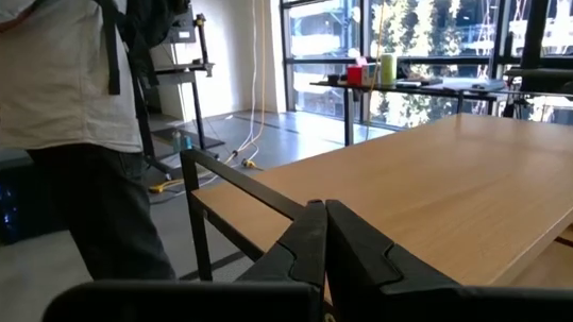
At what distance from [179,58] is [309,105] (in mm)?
1791

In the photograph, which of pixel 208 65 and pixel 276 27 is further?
pixel 276 27

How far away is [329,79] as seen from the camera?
2.651 m

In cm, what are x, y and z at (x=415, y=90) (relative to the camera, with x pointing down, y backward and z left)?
(-40.5, -195.8, -74.2)

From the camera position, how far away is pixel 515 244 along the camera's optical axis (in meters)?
0.168

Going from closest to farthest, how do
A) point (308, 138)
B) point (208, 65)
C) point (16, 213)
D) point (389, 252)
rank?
point (389, 252), point (16, 213), point (208, 65), point (308, 138)

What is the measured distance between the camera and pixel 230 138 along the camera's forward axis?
12.493 ft

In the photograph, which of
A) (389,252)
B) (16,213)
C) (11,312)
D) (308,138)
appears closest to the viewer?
(389,252)

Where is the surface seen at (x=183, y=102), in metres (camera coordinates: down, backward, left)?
(-0.690, -4.062, 1.213)

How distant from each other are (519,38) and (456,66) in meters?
0.516

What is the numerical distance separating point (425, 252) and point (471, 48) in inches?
133.45

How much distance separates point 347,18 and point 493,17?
145.5cm

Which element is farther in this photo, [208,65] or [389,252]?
[208,65]

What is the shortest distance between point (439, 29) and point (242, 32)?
239.1 centimetres

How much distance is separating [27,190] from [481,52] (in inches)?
137.34

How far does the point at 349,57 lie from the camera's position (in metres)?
3.816

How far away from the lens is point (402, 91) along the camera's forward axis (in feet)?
6.702

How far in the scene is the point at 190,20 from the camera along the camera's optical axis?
2.697 m

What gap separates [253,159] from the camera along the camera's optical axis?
3.173 meters

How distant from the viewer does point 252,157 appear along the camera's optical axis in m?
3.205

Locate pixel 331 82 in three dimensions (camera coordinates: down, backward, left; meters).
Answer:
(-0.593, -2.579, -0.337)

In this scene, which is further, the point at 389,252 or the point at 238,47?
the point at 238,47

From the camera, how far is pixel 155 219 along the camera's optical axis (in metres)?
2.155
